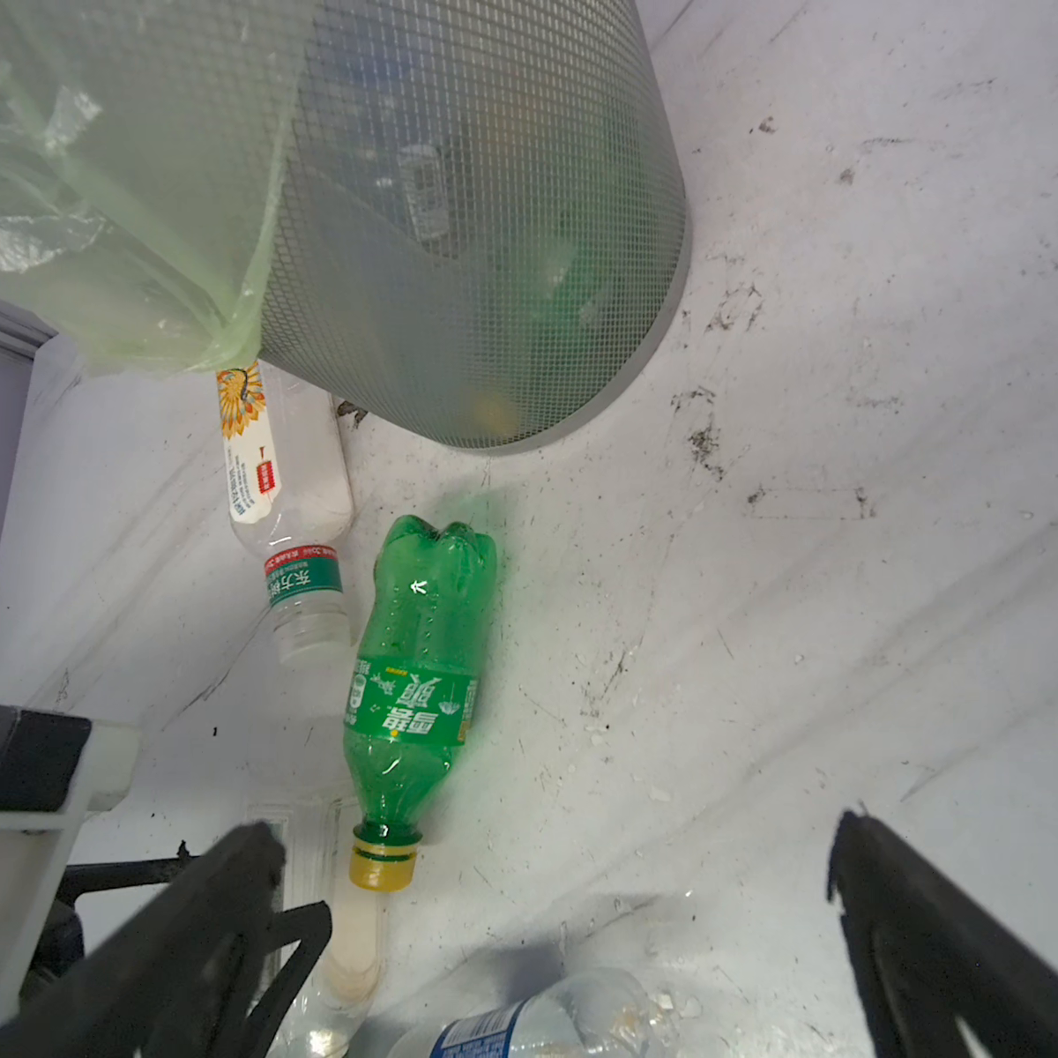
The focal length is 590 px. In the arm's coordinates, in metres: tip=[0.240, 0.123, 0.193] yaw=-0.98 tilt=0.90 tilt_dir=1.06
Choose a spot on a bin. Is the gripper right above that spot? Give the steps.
Bin: pixel (472, 231)
Going straight down, the gripper lands at: (770, 776)
Gap right in the image ≈ -0.054 m
Gap up in the image ≈ 0.170 m
Image right, in the arm's axes = (cos(yaw), sin(yaw)) = (cos(-0.98), sin(-0.98)) = (0.557, -0.830)
Image up, in the arm's axes = (-sin(yaw), cos(yaw)) = (0.830, 0.557)
Move = gap right × image right + gap up × image up = -0.054 × (0.557, -0.830) + 0.170 × (0.830, 0.557) = (0.111, 0.140) m
Goal = tip + move = (0.240, 0.123) + (0.111, 0.140) = (0.351, 0.263) m
Distance to move = √(0.111² + 0.140²) = 0.179 m
Lined up (within 0.02 m)? 0.179 ≥ 0.02, so no
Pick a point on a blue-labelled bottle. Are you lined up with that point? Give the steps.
Blue-labelled bottle: pixel (507, 1020)
Going straight down, the gripper lands at: (770, 776)
Gap right in the image ≈ -0.098 m
Gap up in the image ≈ -0.083 m
Image right, in the arm's axes = (cos(yaw), sin(yaw)) = (cos(-0.98), sin(-0.98)) = (0.557, -0.830)
Image up, in the arm's axes = (-sin(yaw), cos(yaw)) = (0.830, 0.557)
Move = gap right × image right + gap up × image up = -0.098 × (0.557, -0.830) + (-0.083) × (0.830, 0.557) = (-0.123, 0.035) m
Goal = tip + move = (0.240, 0.123) + (-0.123, 0.035) = (0.117, 0.158) m
Distance to move = √((-0.123)² + 0.035²) = 0.128 m
Lined up (within 0.02 m)? 0.128 ≥ 0.02, so no
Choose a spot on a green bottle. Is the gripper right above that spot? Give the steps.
Green bottle: pixel (419, 667)
Going straight down, the gripper lands at: (770, 776)
Gap right in the image ≈ -0.140 m
Gap up in the image ≈ 0.041 m
Image right, in the arm's axes = (cos(yaw), sin(yaw)) = (cos(-0.98), sin(-0.98)) = (0.557, -0.830)
Image up, in the arm's axes = (-sin(yaw), cos(yaw)) = (0.830, 0.557)
Move = gap right × image right + gap up × image up = -0.140 × (0.557, -0.830) + 0.041 × (0.830, 0.557) = (-0.044, 0.139) m
Goal = tip + move = (0.240, 0.123) + (-0.044, 0.139) = (0.196, 0.262) m
Distance to move = √((-0.044)² + 0.139²) = 0.146 m
Lined up (within 0.02 m)? 0.146 ≥ 0.02, so no
